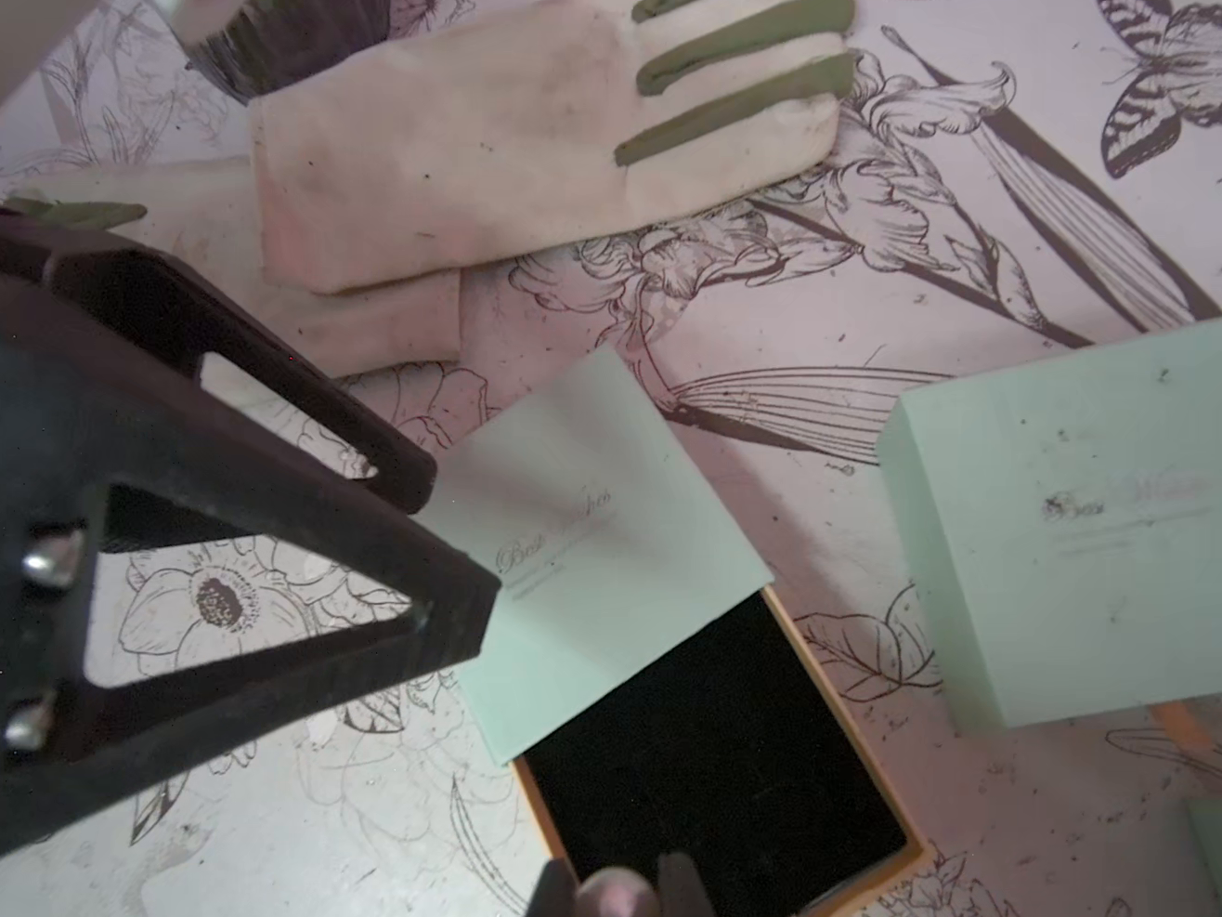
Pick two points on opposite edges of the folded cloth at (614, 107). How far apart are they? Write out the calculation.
Real size ≈ 24.4 cm
Edges: (257, 187), (852, 55)
Size in the image = sqrt((852 - 257)^2 + (187 - 55)^2) = 609 px
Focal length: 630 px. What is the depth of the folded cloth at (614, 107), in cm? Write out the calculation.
Depth = focal length * real size / size in the image = 630 * 24.4 / 609 = 25.2 cm
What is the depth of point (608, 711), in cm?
18.6
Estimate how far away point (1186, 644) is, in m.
0.154
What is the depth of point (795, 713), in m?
0.180
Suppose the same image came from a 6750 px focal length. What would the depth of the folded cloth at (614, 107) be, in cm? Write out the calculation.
Depth = focal length * real size / size in the image = 6750 * 24.4 / 609 = 270.4 cm
